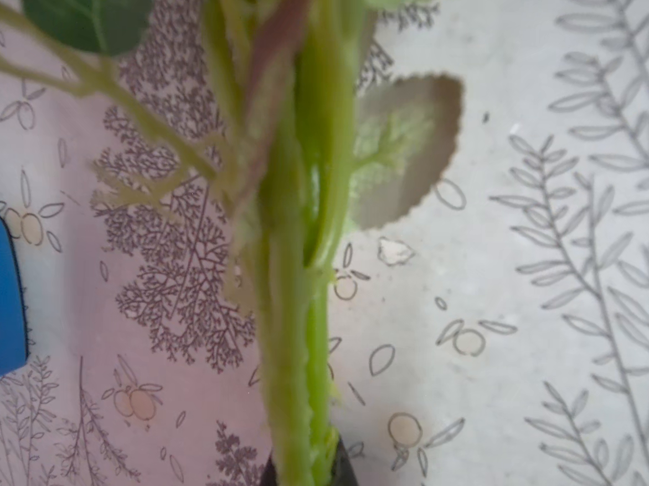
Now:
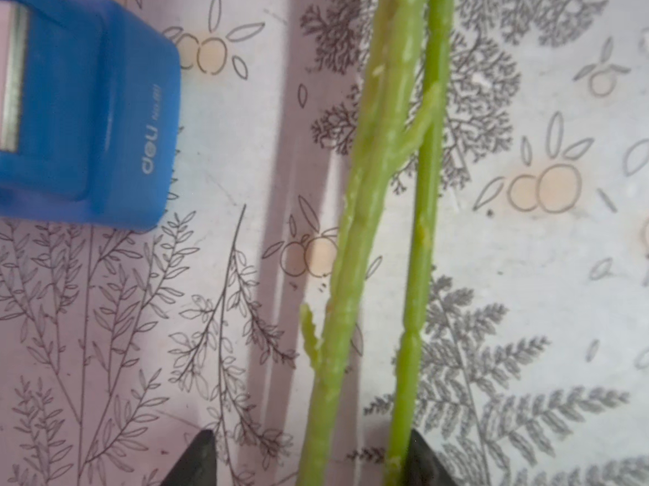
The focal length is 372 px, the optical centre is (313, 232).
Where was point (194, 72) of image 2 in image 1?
[22, 241]
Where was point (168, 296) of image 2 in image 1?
[46, 416]
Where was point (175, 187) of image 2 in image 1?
[32, 335]
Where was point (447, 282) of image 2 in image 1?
[236, 439]
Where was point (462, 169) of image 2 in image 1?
[236, 350]
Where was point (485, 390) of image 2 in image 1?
out of view
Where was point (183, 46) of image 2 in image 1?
[9, 218]
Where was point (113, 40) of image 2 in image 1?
out of view
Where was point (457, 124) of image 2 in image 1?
[226, 311]
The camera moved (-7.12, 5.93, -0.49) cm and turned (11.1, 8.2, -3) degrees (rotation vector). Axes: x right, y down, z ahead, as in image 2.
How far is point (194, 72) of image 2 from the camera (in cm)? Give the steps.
Same point in image 1: (22, 241)
Lens distortion: small, but non-square pixels can throw off triangulation
Estimated depth ≈ 10.2 cm
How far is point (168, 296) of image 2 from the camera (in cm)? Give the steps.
Same point in image 1: (46, 416)
Lens distortion: small, but non-square pixels can throw off triangulation
Estimated depth ≈ 10.5 cm
